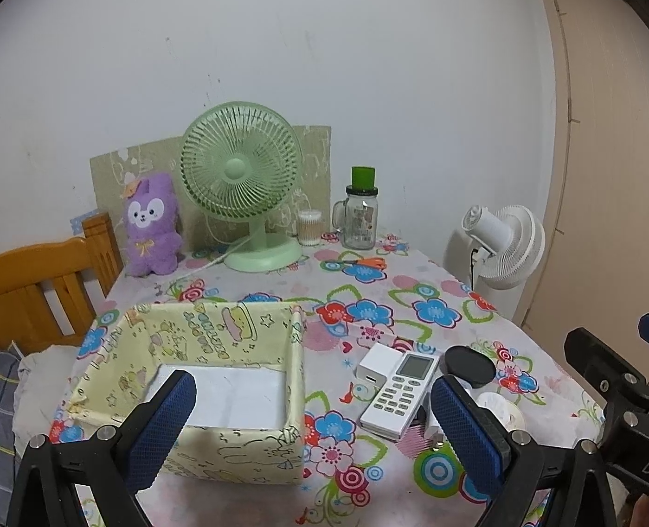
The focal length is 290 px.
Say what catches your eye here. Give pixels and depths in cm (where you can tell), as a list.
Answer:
- yellow box (216, 375): 29.6 cm
- wooden chair (26, 282)
- green fan (241, 185): 44.0 cm
- white sheet (225, 396): 27.2 cm
- jar (359, 215): 62.0 cm
- purple plush (151, 225): 50.9 cm

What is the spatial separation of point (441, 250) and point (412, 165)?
0.33m

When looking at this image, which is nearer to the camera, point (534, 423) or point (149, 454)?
point (149, 454)

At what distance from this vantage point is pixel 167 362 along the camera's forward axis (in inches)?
11.67

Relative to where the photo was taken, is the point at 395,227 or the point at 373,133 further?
the point at 395,227

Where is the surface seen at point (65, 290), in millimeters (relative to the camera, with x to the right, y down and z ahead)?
(-685, 51, 522)

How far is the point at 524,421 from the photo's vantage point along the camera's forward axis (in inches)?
9.02

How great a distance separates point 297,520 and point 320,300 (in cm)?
33.9

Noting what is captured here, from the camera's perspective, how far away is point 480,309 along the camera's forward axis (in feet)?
1.44

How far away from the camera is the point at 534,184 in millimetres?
967

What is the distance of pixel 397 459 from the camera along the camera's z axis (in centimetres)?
21.5

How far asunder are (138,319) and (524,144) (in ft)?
4.25

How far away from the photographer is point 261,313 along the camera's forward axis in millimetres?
281

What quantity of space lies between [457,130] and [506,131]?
26.7cm

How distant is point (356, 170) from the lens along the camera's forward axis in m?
0.59

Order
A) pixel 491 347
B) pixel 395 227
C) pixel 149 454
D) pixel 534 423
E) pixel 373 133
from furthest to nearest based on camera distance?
pixel 395 227 > pixel 373 133 > pixel 491 347 > pixel 534 423 > pixel 149 454

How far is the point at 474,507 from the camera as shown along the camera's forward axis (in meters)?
0.16

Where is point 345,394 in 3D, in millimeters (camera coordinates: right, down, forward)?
(25, 144, 290)
